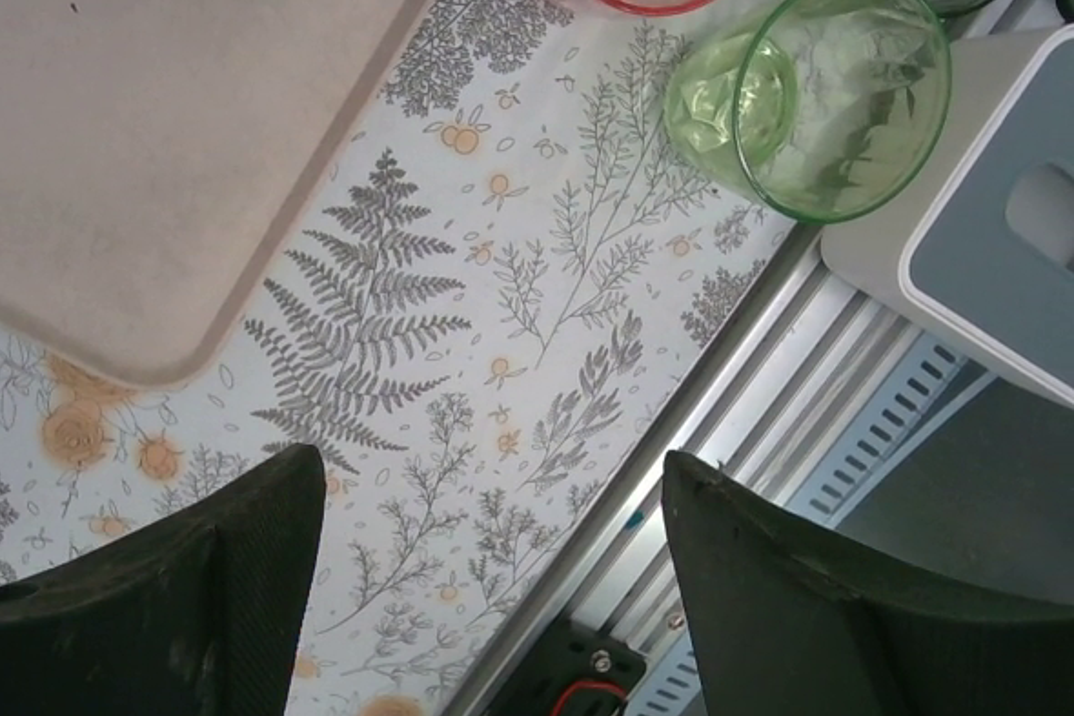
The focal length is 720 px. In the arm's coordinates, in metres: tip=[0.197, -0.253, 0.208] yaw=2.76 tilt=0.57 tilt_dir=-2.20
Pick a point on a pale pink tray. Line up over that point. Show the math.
Pale pink tray: pixel (133, 106)
Where the gripper would land: (429, 281)
Offset right in the picture ≈ -0.119 m
Offset up in the picture ≈ 0.078 m
Picture right, in the arm's axes = (cos(yaw), sin(yaw)) = (cos(2.76), sin(2.76)) = (-0.928, 0.372)
Picture up, in the arm's axes = (-sin(yaw), cos(yaw)) = (-0.372, -0.928)
Move = offset right * picture right + offset up * picture up = -0.119 * (-0.928, 0.372) + 0.078 * (-0.372, -0.928) = (0.081, -0.117) m
Goal = tip + move = (0.197, -0.253) + (0.081, -0.117) = (0.278, -0.370) m
Distance to move = sqrt(0.081^2 + (-0.117)^2) = 0.142 m
Lined up already (within 0.02 m)? 0.142 >= 0.02, so no
